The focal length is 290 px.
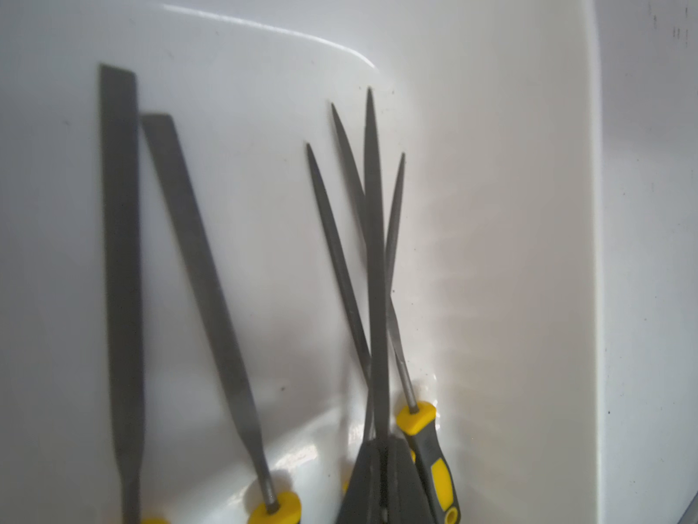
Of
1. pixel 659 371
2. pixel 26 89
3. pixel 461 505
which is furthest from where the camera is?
pixel 659 371

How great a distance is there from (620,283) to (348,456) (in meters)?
0.263

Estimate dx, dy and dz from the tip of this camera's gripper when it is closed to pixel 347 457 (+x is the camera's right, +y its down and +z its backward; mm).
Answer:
(-5, 24, -29)

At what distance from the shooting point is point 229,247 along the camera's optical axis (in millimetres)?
98

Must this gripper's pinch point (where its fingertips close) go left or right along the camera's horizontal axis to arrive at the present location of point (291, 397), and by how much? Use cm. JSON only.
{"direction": "left", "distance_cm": 2.6}

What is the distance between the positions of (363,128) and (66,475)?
137 mm

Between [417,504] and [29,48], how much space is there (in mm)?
134

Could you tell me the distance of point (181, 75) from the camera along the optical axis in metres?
0.091

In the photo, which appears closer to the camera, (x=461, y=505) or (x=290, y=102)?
(x=290, y=102)

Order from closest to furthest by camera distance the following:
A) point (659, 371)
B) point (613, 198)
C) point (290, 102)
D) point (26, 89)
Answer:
1. point (26, 89)
2. point (290, 102)
3. point (613, 198)
4. point (659, 371)

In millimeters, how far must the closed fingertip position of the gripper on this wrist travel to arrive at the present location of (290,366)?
35

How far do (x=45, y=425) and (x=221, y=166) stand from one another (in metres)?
0.080

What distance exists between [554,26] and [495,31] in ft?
0.054

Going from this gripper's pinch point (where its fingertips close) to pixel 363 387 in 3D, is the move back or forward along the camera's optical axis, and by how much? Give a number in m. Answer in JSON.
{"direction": "forward", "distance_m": 0.031}

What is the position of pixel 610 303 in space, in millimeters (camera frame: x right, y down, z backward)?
(216, 32, -230)

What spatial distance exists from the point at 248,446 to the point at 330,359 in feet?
0.132

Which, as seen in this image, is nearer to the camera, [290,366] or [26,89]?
[26,89]

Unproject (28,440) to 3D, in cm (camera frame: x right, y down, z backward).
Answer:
(-8.2, 4.3, -7.7)

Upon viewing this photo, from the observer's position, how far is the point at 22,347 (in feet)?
0.251

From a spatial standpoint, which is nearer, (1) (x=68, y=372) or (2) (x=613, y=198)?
(1) (x=68, y=372)

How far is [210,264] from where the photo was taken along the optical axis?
0.096m

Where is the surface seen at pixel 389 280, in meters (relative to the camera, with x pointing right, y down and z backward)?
(0.018, 0.008, -0.125)

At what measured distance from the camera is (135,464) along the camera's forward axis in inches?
3.44

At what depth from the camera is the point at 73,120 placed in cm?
8.0

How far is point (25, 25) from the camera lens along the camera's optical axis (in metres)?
0.075

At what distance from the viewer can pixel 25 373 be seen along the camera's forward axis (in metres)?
0.077

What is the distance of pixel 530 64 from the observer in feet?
0.302
